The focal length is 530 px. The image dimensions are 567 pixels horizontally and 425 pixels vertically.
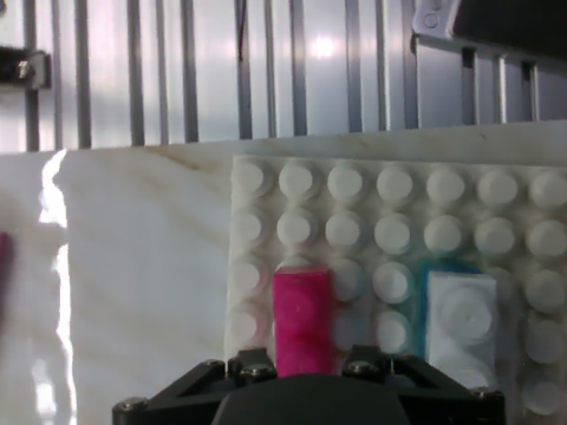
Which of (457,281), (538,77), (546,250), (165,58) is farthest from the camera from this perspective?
(165,58)

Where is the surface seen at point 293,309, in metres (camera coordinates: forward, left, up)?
(0.285, -0.005, -0.052)

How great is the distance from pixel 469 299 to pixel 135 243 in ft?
0.824

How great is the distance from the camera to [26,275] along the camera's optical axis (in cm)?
41.0

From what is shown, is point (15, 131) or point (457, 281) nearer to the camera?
point (457, 281)

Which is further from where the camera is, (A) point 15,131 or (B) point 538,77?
(A) point 15,131

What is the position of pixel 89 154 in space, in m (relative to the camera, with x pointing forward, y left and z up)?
(0.404, 0.142, 0.043)

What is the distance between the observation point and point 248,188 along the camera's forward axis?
1.131 ft

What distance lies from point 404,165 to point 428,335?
0.385 ft

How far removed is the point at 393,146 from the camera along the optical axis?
0.372 m

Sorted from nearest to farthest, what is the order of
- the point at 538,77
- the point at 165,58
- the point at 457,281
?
the point at 457,281, the point at 538,77, the point at 165,58

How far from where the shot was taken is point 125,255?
39.9cm

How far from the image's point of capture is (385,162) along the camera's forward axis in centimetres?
34.7

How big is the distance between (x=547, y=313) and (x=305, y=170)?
0.178m

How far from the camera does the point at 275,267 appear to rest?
353 mm

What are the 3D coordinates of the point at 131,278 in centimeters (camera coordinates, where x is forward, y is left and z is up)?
(39.9, 11.0, -4.8)

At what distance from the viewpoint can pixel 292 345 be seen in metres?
0.288

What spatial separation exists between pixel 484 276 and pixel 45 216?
0.313m

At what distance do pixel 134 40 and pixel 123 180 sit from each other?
0.338ft

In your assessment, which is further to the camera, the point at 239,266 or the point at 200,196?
the point at 200,196

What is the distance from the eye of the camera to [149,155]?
15.63 inches

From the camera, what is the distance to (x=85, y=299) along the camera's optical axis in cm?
40.4

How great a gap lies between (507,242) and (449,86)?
4.68 inches
